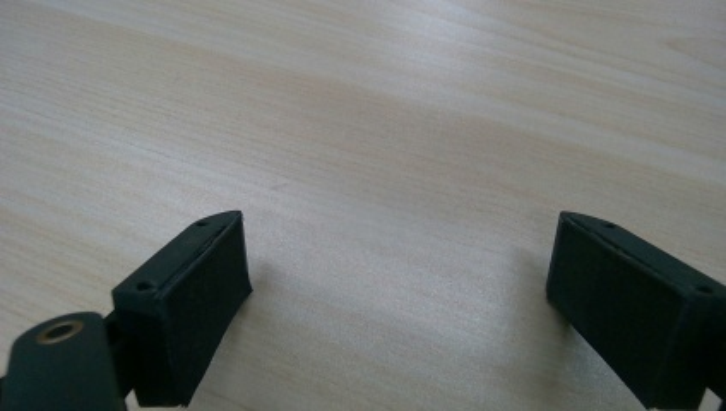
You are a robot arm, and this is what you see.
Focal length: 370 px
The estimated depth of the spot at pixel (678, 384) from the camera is 0.06 m.
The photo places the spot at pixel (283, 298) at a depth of 0.10 m.
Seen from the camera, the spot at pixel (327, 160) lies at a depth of 0.12 m.
